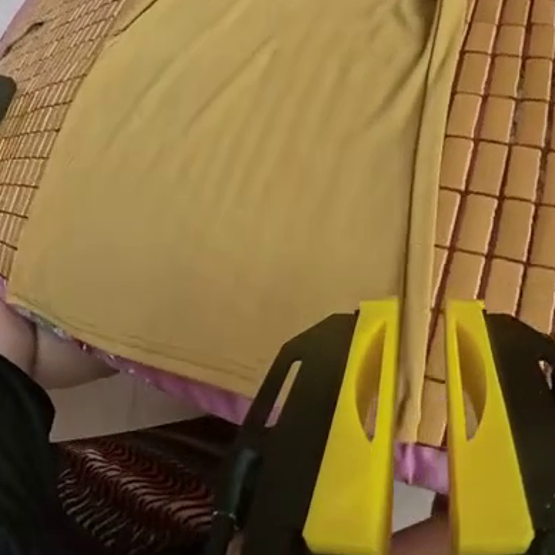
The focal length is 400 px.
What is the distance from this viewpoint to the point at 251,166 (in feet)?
0.990

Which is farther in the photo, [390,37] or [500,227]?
[390,37]

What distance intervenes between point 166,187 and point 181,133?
5.2 centimetres

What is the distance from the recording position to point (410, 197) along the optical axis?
0.776 feet

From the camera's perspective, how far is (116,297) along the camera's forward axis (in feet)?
1.122

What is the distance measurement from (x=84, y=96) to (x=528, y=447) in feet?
1.871

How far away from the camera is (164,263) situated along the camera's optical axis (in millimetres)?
320

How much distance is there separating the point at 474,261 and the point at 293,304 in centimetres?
11.6

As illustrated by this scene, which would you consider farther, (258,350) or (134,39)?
(134,39)

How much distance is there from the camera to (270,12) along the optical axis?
1.151ft

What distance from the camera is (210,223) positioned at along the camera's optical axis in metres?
0.307

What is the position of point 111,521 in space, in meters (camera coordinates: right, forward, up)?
(-0.169, 0.326, -0.213)

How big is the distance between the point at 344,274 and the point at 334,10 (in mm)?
245

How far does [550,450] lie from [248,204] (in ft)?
0.857

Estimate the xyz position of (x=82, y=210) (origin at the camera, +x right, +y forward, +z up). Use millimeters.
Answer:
(-204, 401, 67)

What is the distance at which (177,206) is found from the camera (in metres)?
0.328

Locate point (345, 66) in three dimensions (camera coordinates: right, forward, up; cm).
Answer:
(4.4, 28.8, 16.5)

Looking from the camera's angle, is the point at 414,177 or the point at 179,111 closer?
the point at 414,177

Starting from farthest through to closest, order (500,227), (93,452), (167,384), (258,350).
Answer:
1. (93,452)
2. (167,384)
3. (258,350)
4. (500,227)

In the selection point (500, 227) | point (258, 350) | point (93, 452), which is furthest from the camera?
point (93, 452)

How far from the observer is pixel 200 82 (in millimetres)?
362

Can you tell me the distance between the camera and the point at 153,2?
471 mm

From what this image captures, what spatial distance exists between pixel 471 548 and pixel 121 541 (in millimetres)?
360
